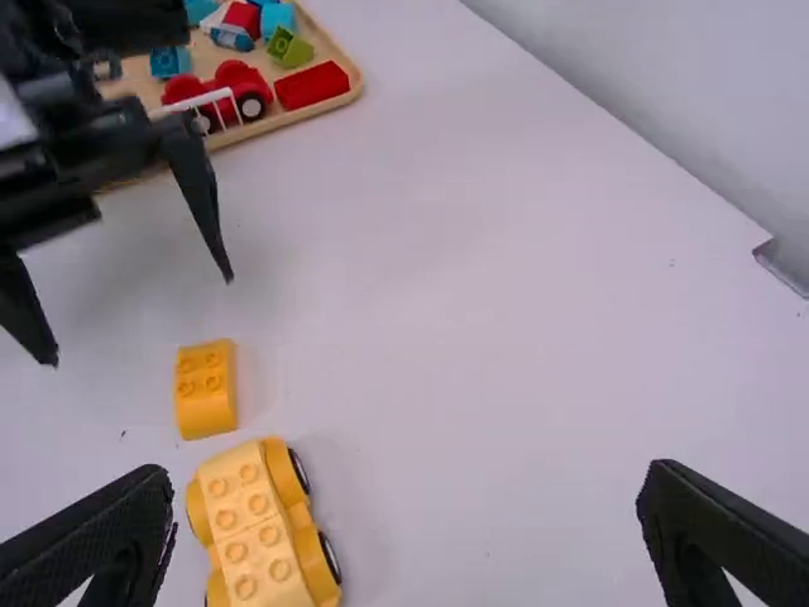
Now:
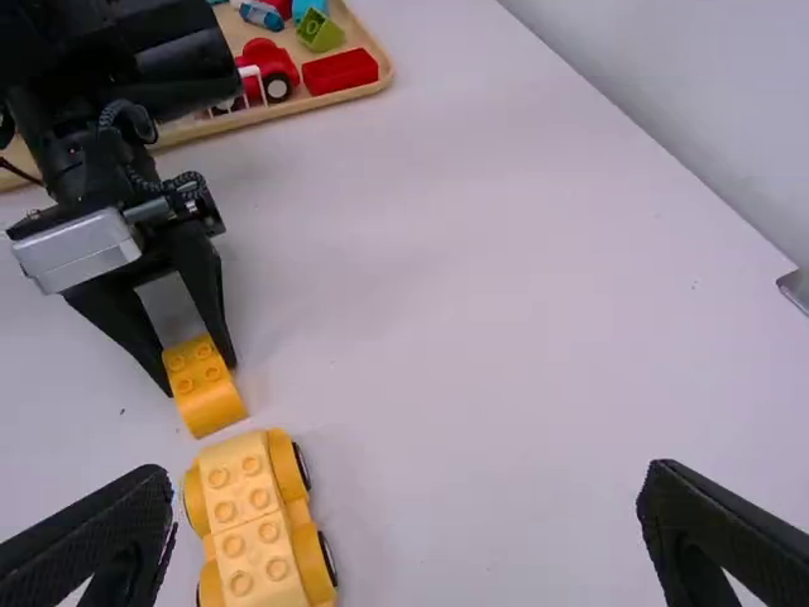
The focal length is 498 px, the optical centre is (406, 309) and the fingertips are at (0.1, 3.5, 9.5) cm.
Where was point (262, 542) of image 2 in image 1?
[263, 546]
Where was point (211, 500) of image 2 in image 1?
[212, 509]
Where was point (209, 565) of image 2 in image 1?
[215, 574]
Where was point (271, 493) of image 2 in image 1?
[269, 498]
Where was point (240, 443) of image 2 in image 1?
[237, 452]
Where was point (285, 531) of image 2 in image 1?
[285, 534]
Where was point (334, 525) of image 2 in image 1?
[334, 526]
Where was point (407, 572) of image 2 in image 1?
[409, 566]
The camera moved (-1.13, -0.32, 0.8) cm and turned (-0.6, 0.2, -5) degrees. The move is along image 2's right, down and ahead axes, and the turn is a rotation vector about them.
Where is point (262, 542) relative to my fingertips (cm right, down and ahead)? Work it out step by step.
Same point in image 1: (263, 546)
Lens distortion: small
Without the rotation = (263, 546) rotated by (0.6, -0.2, 5) degrees = (242, 527)
Disparity in x = 242 - 262 = -20 px
Pixels from centre = 242 - 406 = -164 px
Depth = (focal length · move right - pixels from centre · move ahead) / disparity = (498 · (-1.13) - (-164) · 0.8) / (-20) = (-562.74 - (-131.2)) / (-20) = -431.54 / (-20) = 21.6 cm
Right of the camera = (x - centre x) · depth / focal length = (262 - 406) · 21.6 / 498 = -6.2 cm
Down from the camera = (y - centre y) · depth / focal length = (542 - 309) · 21.6 / 498 = 10.1 cm
From the fingertips = (right, down, depth) - fingertips = (-6.2, 10.1, 21.6) - (0.1, 3.5, 9.5) = (-6.3, 6.6, 12.1) cm
Between the fingers? no
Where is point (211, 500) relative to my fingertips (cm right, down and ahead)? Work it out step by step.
Same point in image 1: (212, 509)
Lens distortion: small
Without the rotation = (212, 509) rotated by (0.6, -0.2, 5) degrees = (194, 486)
Disparity in x = 194 - 211 = -17 px
Pixels from centre = 194 - 406 = -212 px
Depth = (focal length · move right - pixels from centre · move ahead) / disparity = (498 · (-1.13) - (-212) · 0.8) / (-17) = (-562.74 - (-169.6)) / (-17) = -393.14 / (-17) = 23.1 cm
Right of the camera = (x - centre x) · depth / focal length = (211 - 406) · 23.1 / 498 = -9.0 cm
Down from the camera = (y - centre y) · depth / focal length = (500 - 309) · 23.1 / 498 = 8.9 cm
From the fingertips = (right, down, depth) - fingertips = (-9.0, 8.9, 23.1) - (0.1, 3.5, 9.5) = (-9.1, 5.4, 13.6) cm
Between the fingers? no
